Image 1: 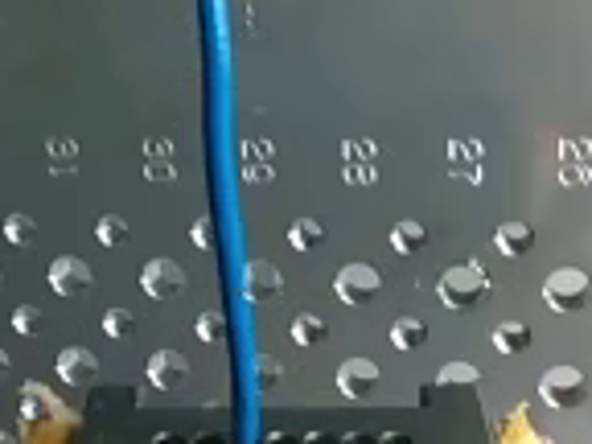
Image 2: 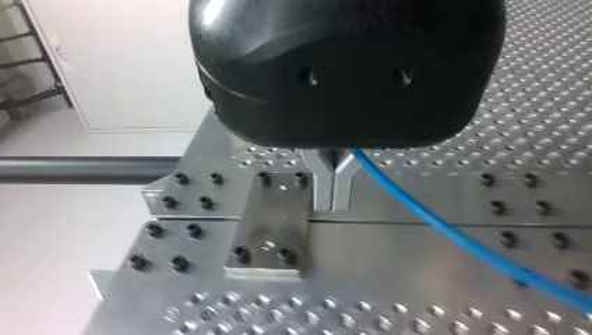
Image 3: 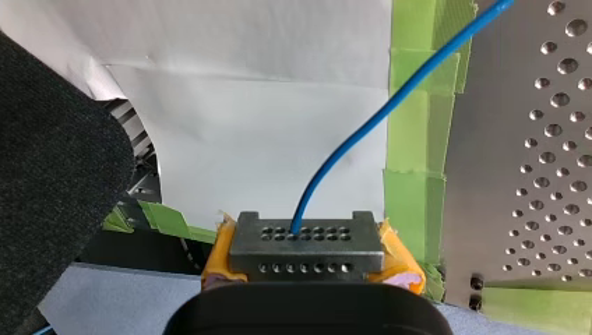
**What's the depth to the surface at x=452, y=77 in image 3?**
Somewhere near 245 millimetres.

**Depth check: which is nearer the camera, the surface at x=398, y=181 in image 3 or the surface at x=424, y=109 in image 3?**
It's the surface at x=424, y=109 in image 3.

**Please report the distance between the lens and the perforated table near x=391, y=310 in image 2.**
Looks like 241 millimetres.

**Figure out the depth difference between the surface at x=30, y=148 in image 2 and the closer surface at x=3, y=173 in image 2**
Roughly 1282 millimetres farther from the camera.

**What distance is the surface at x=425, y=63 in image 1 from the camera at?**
231 millimetres, roughly.

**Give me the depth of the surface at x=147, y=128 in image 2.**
Roughly 1736 millimetres.

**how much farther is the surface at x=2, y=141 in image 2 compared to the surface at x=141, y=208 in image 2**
The surface at x=2, y=141 in image 2 is 422 millimetres farther back.

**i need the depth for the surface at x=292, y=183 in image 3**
That's 366 millimetres.

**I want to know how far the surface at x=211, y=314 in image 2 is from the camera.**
Approximately 251 millimetres.

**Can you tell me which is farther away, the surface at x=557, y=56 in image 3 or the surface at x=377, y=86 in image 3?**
The farther one is the surface at x=377, y=86 in image 3.

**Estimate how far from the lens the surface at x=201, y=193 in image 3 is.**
444 millimetres, roughly.

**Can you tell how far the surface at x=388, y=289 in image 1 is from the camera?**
243 millimetres from the camera.

